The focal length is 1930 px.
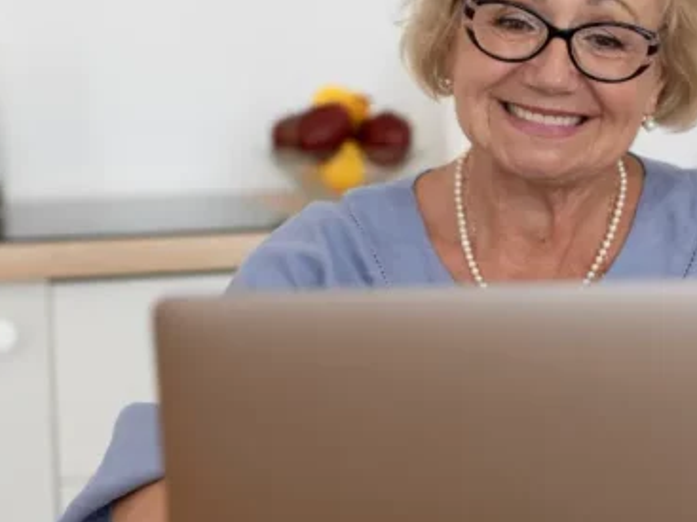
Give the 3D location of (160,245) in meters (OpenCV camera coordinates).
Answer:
(-0.21, -0.02, 2.20)

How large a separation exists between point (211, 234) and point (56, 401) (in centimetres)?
26

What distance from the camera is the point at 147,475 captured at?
4.20 ft

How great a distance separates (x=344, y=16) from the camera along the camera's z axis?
2.75 meters

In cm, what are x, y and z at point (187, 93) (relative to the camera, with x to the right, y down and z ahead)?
(-23, -23, 271)

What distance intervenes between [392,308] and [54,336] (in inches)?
60.6

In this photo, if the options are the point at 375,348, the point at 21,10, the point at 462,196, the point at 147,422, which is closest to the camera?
the point at 375,348

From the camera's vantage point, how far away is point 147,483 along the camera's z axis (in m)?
1.28

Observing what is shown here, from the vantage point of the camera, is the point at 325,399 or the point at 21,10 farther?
the point at 21,10

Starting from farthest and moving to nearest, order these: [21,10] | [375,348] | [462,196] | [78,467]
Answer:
[21,10], [78,467], [462,196], [375,348]

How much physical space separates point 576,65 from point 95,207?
3.83 feet

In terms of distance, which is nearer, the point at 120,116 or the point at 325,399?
the point at 325,399

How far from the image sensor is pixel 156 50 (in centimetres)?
269

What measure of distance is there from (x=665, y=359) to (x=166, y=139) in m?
2.04

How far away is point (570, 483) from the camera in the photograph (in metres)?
0.74

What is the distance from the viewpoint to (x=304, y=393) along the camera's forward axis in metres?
0.73

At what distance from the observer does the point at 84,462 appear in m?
2.23

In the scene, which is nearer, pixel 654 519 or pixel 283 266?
pixel 654 519

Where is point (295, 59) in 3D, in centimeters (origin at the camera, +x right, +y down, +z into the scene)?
(-7, -28, 273)

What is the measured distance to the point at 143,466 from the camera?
1.28 m

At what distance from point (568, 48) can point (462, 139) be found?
3.35ft

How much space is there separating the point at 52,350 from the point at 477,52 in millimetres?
851

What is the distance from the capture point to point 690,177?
1.62 meters
